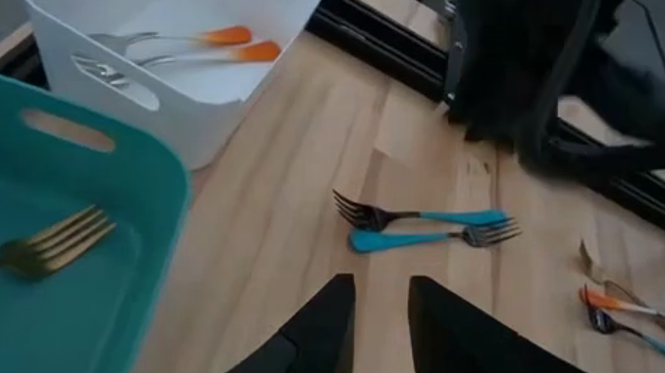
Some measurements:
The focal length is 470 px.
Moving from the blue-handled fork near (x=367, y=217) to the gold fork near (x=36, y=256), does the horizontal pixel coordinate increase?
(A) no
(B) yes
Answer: (A) no
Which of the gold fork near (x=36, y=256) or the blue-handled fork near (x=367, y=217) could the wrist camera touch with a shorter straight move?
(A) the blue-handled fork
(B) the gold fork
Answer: (B) the gold fork
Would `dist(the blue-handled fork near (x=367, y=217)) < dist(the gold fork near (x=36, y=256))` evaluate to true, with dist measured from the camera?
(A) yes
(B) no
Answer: (B) no
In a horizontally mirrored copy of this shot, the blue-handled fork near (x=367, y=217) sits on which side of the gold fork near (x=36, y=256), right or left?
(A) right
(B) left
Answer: (B) left
